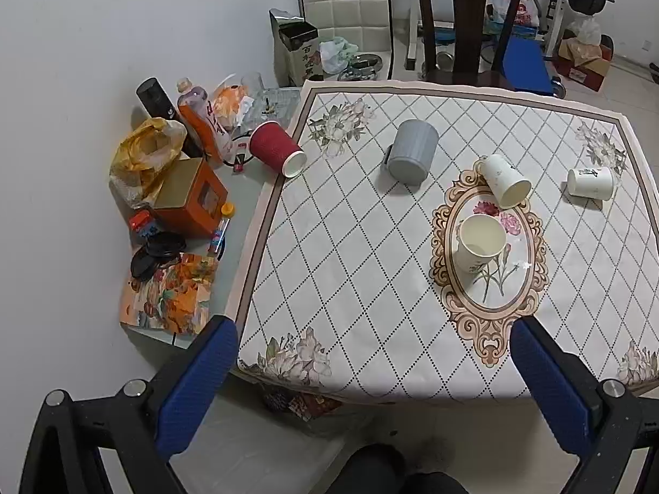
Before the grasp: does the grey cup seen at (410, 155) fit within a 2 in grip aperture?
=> Nope.
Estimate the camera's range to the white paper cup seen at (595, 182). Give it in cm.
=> 55 cm.
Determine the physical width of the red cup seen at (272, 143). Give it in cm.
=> 7 cm.
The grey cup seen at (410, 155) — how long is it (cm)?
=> 12 cm.
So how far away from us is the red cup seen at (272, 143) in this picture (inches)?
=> 25 in.
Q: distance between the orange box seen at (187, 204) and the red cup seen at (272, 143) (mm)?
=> 207 mm.
